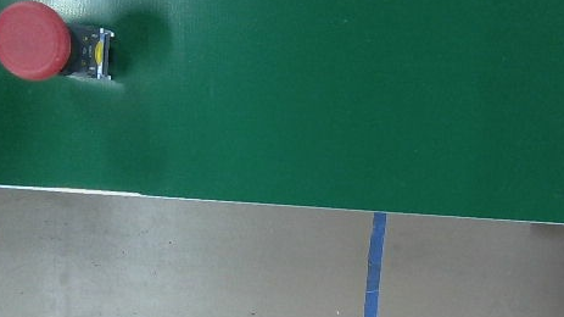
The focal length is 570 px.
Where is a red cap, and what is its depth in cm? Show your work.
Position in the image: (32, 43)
Endpoints: (31, 1), (31, 79)
Apparent size = 79 - 1 = 78 px
Physical size ~ 3.9 cm
Distance = focal length * physical size / apparent size = 570 * 3.9 / 78 = 28.5 cm
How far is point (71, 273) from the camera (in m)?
0.437
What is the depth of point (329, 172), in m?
0.354
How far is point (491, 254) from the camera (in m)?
0.436
